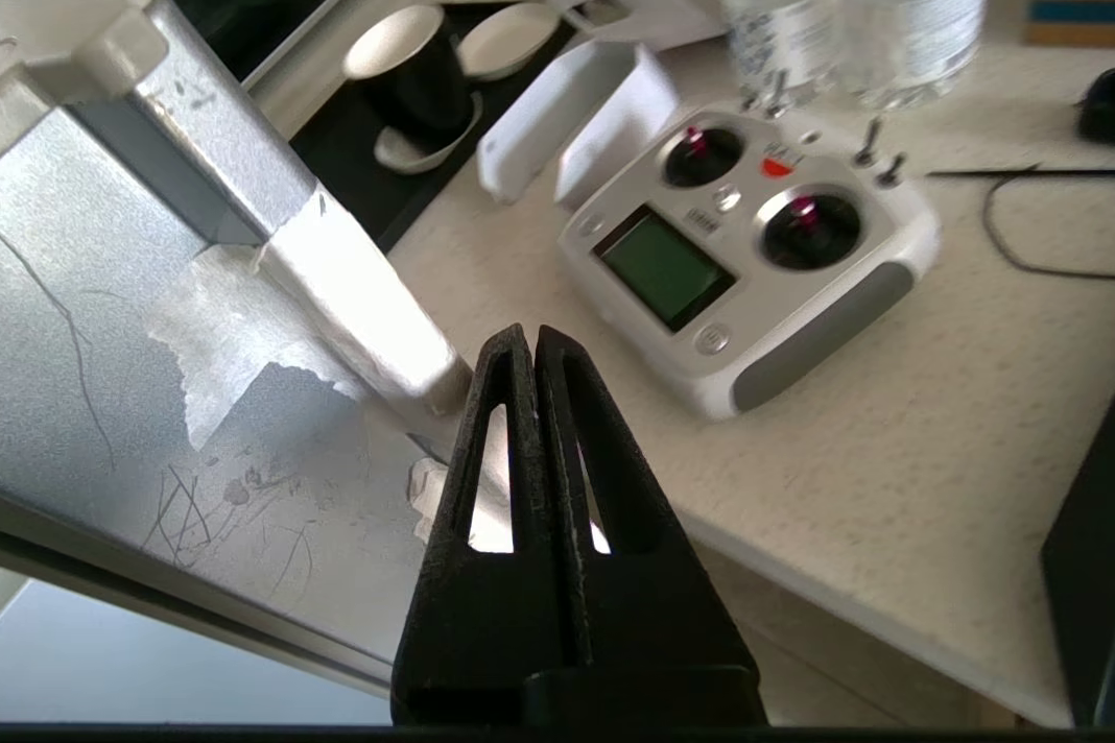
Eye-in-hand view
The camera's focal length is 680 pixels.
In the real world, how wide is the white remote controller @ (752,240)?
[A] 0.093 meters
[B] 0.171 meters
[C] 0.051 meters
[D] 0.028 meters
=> [B]
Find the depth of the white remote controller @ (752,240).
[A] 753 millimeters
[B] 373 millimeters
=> [B]
